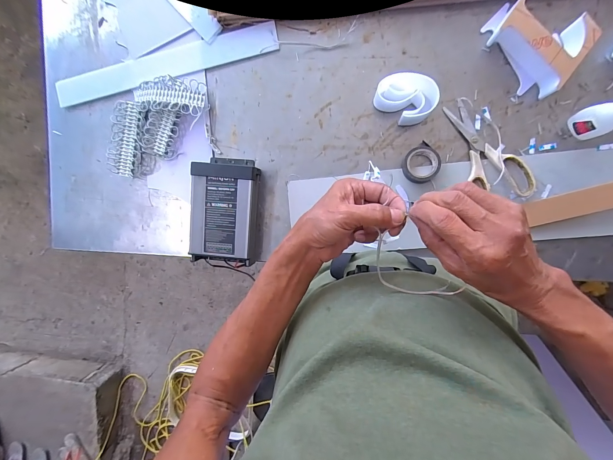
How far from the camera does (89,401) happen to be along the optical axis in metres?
1.257

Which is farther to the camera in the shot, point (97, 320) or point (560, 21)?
point (97, 320)

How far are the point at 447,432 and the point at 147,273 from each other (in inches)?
58.63

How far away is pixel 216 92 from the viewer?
50.9 cm

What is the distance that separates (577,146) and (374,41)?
363 millimetres

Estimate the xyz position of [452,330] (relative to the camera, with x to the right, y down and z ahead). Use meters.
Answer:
(0.141, 0.097, 0.267)

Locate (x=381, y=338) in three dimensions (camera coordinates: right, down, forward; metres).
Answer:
(0.067, 0.098, 0.249)

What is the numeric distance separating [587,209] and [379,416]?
0.463 meters

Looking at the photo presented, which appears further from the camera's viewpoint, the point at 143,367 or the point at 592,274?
the point at 143,367

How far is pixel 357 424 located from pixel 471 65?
0.535 m

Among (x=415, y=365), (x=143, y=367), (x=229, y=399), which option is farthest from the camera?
(x=143, y=367)

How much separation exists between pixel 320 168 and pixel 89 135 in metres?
0.481

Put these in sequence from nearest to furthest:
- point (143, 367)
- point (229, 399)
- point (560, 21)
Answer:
point (229, 399) → point (560, 21) → point (143, 367)

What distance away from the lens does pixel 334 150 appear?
1.603 ft

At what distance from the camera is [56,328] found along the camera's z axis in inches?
56.11

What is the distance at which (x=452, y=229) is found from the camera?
9.23 inches

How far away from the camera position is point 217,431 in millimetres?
289

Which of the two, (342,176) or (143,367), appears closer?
(342,176)

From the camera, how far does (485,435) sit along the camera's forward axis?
0.196 meters

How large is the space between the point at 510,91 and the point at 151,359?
1722mm

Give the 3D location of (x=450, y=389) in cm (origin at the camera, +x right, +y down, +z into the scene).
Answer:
(11.9, 13.2, 22.9)

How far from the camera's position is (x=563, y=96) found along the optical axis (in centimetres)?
43.3

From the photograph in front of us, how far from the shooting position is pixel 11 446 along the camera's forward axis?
1306 millimetres
